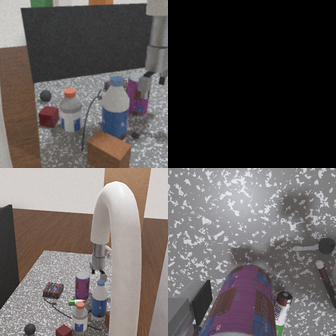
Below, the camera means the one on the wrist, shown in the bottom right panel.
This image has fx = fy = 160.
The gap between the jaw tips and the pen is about 14cm.
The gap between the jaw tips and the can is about 4cm.
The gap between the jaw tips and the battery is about 12cm.
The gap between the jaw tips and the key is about 12cm.
